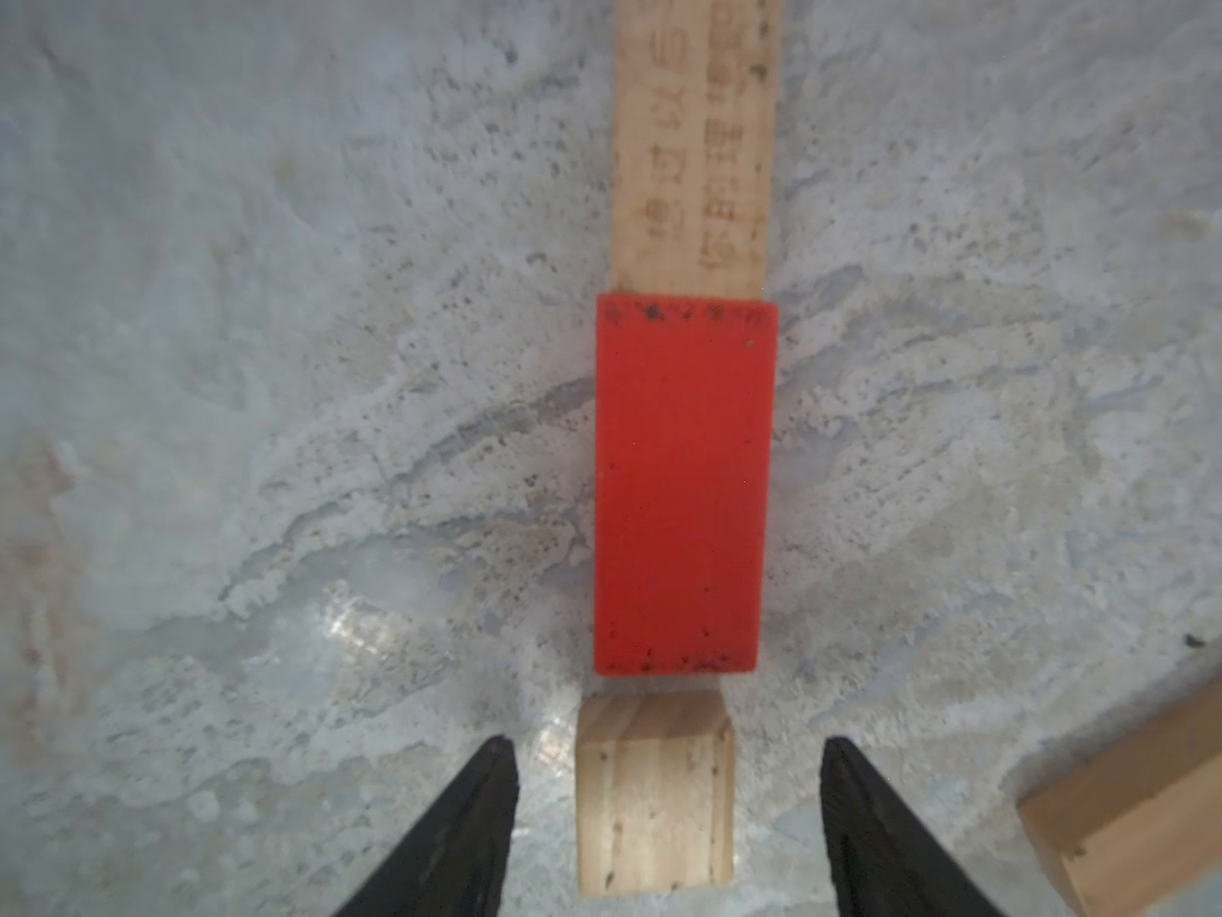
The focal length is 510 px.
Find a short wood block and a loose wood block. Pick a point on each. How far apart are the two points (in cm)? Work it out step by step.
Short wood block: pixel (657, 800), depth ≈ 9.3 cm
Loose wood block: pixel (1203, 777), depth ≈ 10.7 cm
Offset in the image plane ≈ 11.4 cm
Depth offset = 10.7 − 9.3 = 1.4 cm
Straight-line distance = √(offset in the image plane² + depth offset²) = √(11.4² + 1.4²) = 11.5 cm
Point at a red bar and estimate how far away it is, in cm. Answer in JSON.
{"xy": [680, 483], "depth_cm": 8.4}
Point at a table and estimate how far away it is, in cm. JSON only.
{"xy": [267, 357], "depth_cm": 8.8}
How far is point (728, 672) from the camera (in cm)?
9.0
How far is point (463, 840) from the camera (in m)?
0.07
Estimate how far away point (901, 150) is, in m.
0.09
